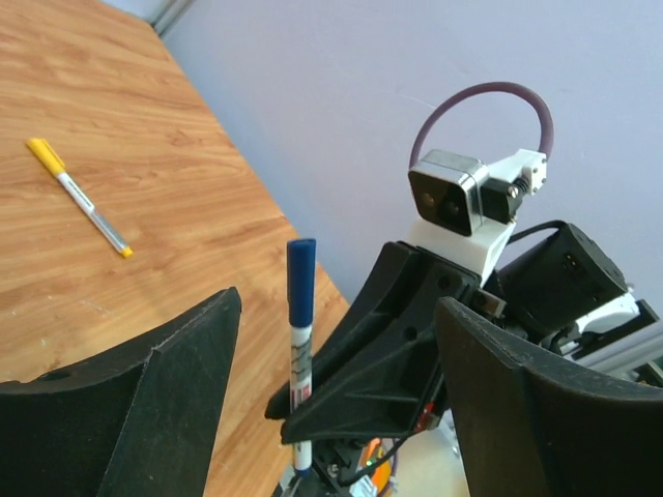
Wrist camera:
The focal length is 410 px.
Prompt: How far is the blue pen at <300, 249> from the end of the gripper fingers, in cm? No need to be exact. Say it as you would aloud.
Response: Three centimetres.

